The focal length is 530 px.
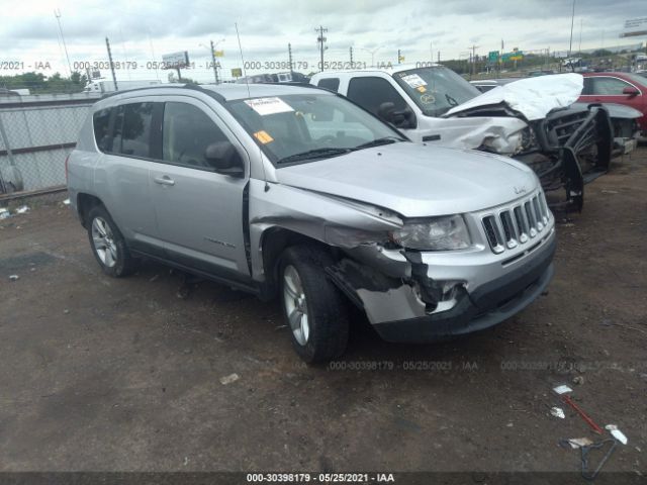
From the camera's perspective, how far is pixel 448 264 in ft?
9.24

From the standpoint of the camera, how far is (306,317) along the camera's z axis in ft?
11.3

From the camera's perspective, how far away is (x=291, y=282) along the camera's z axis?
3.54 metres

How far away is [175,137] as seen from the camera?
4.31 m

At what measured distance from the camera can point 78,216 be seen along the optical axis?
581 centimetres

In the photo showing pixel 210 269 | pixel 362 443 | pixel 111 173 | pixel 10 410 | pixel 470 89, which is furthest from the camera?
pixel 470 89

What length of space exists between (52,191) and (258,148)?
304 inches

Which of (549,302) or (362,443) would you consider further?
(549,302)

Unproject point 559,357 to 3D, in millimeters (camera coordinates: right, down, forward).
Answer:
(1548, 752, 3449)

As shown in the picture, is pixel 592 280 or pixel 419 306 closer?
pixel 419 306

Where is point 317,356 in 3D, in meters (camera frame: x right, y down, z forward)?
(-0.04, 0.73, 3.39)

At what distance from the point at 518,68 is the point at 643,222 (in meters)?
35.7

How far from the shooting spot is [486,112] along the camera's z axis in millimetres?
5785

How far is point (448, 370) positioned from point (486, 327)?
0.57 metres

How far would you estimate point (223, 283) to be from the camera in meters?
4.16

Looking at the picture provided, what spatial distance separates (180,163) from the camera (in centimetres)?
420

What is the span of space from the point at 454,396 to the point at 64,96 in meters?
12.7

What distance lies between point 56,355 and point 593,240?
522cm

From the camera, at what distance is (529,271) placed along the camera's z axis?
317 centimetres

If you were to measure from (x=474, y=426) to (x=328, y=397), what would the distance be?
34.4 inches

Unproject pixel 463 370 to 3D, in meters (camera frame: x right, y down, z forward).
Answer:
(0.90, 0.82, 3.38)

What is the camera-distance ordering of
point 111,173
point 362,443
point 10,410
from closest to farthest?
point 362,443
point 10,410
point 111,173

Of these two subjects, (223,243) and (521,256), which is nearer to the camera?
(521,256)
